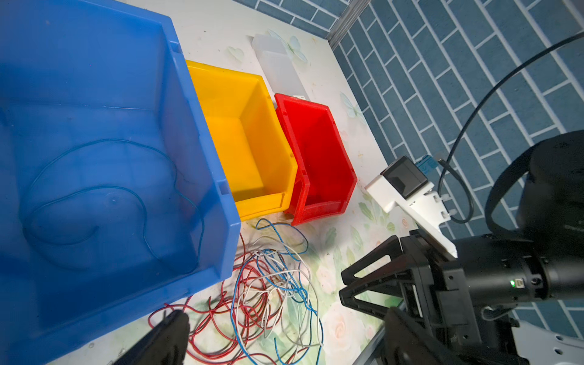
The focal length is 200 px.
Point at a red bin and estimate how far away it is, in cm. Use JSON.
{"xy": [325, 181], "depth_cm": 37.6}
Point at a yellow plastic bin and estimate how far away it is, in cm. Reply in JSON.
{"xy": [256, 156], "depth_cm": 32.4}
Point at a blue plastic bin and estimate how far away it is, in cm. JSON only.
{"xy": [96, 81], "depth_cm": 20.8}
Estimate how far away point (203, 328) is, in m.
0.217
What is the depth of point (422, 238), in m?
0.201
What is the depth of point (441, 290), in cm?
15.8
